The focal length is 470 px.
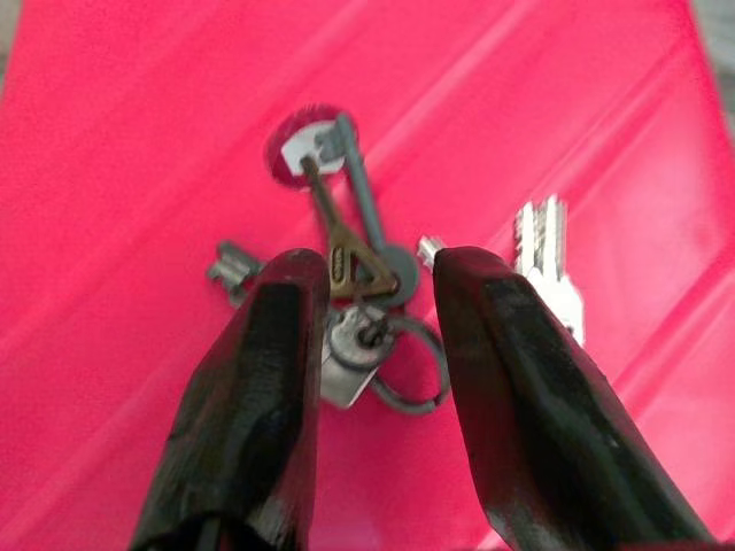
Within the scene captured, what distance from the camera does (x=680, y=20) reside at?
5.54 inches

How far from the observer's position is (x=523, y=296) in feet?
0.223

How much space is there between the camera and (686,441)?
4.23 inches

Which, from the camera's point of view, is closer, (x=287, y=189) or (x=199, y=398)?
(x=199, y=398)

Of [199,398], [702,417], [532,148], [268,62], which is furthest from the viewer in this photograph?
[268,62]

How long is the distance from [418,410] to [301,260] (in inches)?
1.82

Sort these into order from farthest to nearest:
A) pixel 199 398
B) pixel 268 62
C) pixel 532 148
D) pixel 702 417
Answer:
pixel 268 62, pixel 532 148, pixel 702 417, pixel 199 398

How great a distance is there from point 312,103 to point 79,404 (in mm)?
110

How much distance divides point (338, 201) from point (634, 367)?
9.1 centimetres

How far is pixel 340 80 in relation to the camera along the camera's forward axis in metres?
0.149

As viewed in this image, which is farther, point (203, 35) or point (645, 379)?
point (203, 35)

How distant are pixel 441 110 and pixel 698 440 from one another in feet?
0.361

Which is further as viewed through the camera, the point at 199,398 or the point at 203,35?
the point at 203,35

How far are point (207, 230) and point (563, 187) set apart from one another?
0.104 meters

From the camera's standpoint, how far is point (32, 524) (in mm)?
117

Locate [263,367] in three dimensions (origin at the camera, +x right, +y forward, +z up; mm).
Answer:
(-13, 61, -13)

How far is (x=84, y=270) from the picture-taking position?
0.138 metres

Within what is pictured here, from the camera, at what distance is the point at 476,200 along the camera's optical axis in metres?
0.130

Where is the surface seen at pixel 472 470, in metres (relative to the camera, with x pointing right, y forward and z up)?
(0.020, 0.080, -0.035)

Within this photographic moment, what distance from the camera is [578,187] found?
0.423 ft

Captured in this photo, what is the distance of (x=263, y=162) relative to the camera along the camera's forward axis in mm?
144

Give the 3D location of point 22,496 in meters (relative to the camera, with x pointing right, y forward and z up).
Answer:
(-0.086, 0.119, -0.058)

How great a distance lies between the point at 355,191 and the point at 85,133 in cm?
9.7
